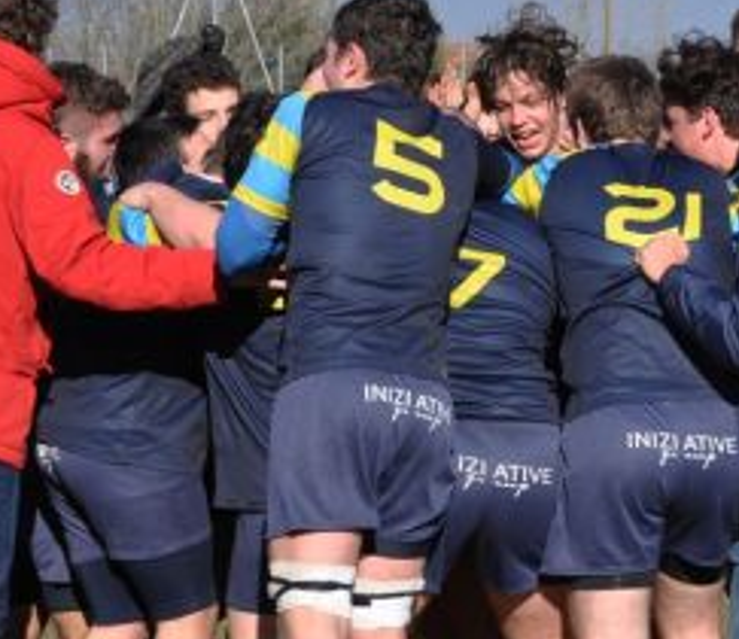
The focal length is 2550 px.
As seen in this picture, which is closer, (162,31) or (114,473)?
(114,473)

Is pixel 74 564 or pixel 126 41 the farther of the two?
pixel 126 41

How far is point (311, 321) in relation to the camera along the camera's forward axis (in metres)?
6.12

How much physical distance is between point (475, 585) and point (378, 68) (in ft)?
5.26

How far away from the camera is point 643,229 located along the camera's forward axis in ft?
21.1

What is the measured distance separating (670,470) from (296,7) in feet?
193

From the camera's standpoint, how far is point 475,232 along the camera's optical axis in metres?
6.54

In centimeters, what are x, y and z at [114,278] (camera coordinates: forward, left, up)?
(636, 64, 10)

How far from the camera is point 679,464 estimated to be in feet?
20.8

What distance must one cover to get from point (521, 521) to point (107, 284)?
1197mm

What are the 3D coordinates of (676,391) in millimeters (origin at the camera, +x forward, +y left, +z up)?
(6409, -776, -180)

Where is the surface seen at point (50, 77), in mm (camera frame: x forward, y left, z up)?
(6661, 831, 629)

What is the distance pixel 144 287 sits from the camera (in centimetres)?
637

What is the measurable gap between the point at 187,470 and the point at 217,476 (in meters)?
0.08

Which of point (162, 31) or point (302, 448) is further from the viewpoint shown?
point (162, 31)

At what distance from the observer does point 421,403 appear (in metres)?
6.11

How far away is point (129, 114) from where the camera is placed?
8.14 metres

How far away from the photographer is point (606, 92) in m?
6.59

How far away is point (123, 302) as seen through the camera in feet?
20.9

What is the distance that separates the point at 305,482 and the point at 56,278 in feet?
2.85

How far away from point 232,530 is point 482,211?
117 centimetres
